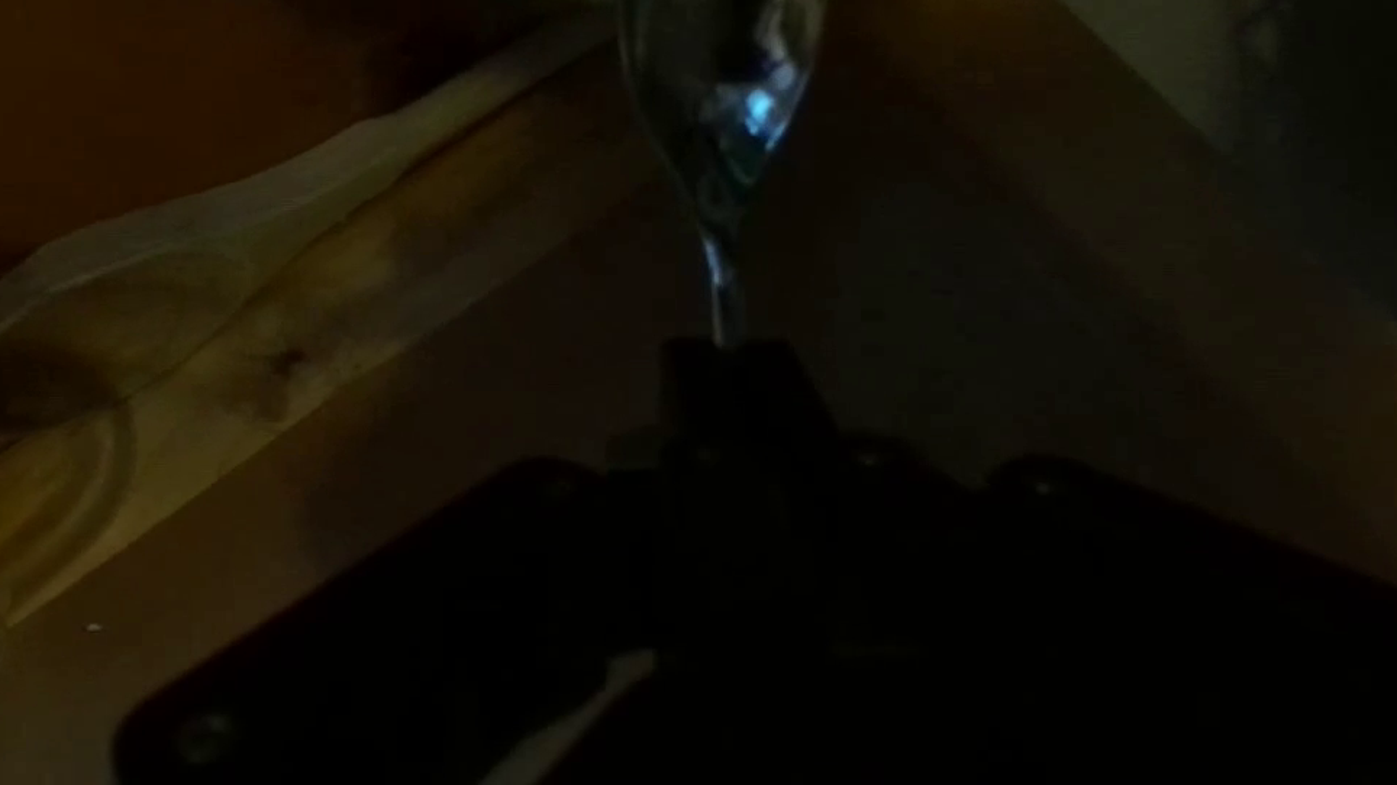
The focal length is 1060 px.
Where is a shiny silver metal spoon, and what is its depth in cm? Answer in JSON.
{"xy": [719, 26], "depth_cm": 15.7}
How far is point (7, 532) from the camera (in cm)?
27.7
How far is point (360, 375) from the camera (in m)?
0.278
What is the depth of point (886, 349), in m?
0.258
